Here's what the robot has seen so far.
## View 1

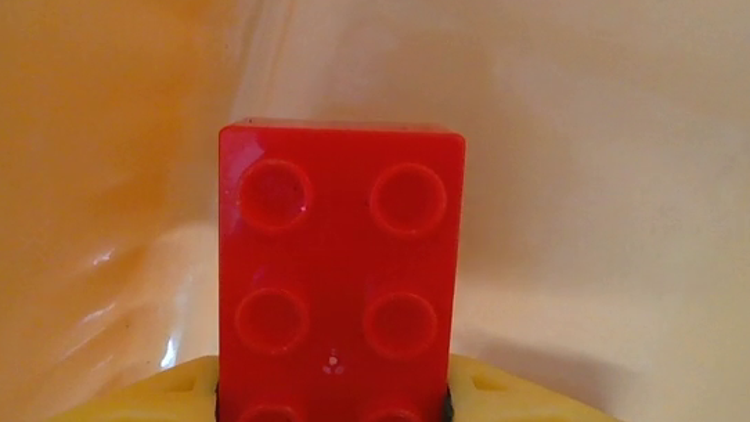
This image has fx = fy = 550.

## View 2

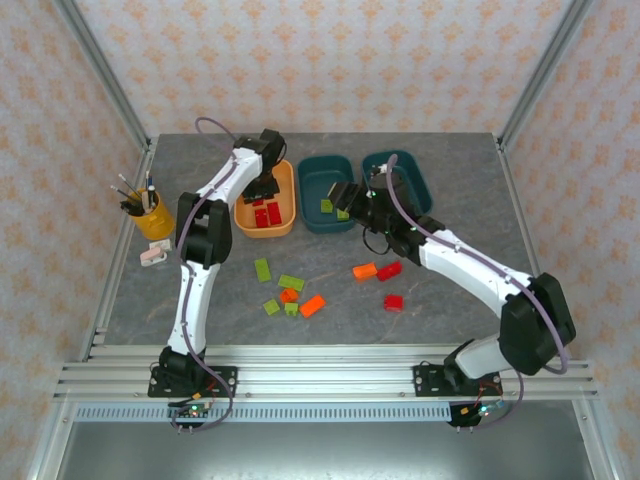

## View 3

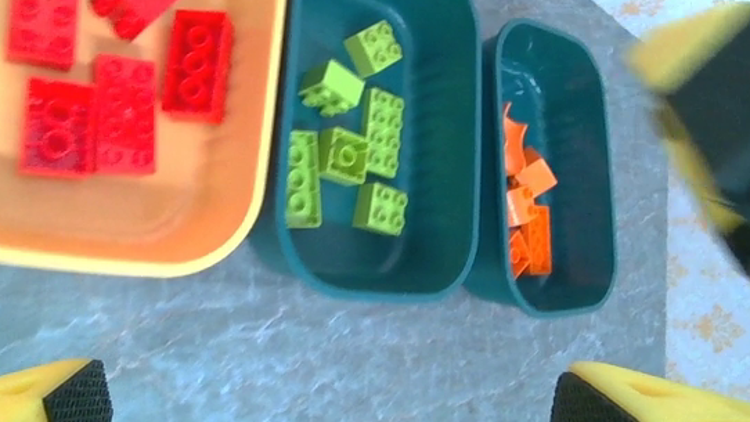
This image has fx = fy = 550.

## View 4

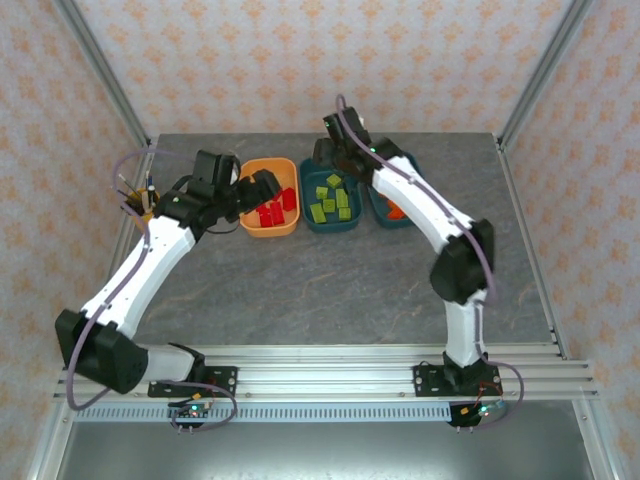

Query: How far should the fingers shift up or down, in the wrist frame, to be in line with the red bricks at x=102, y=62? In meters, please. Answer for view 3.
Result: Up: 0.005 m.
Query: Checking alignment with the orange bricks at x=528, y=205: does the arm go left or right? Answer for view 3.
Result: Right.
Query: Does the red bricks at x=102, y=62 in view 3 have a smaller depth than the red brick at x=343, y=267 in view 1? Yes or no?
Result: No.
